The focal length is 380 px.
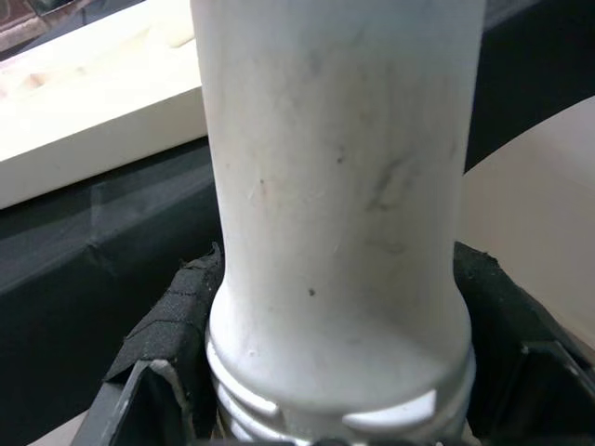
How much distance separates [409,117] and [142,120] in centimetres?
22.3

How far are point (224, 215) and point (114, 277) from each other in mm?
200

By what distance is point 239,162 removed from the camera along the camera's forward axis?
0.057 m

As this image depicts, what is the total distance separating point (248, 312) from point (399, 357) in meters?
0.025

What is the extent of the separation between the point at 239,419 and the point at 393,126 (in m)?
0.053

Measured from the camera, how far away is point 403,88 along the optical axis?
53mm

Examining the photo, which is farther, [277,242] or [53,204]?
[53,204]

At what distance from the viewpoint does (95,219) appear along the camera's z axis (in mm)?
224

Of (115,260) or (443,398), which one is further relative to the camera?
(115,260)

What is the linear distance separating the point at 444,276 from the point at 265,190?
0.033m

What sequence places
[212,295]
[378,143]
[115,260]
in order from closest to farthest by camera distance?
1. [378,143]
2. [212,295]
3. [115,260]

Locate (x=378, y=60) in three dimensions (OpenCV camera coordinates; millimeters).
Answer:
(11, -22, 50)

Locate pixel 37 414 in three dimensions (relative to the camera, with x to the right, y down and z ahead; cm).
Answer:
(-18.1, 13.0, 26.0)

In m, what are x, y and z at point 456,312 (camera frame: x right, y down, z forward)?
(0.027, 0.015, 0.065)

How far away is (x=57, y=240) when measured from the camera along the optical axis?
8.69 inches

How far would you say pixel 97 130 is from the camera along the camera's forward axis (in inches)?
9.49

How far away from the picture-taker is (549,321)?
0.064 meters

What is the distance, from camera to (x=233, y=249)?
0.062m

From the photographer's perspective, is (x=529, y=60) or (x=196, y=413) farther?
(x=529, y=60)

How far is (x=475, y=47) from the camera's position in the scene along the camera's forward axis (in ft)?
0.187

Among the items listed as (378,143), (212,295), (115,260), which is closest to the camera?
(378,143)

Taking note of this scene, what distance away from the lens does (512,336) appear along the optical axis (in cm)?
6.2

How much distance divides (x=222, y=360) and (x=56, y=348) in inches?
9.14
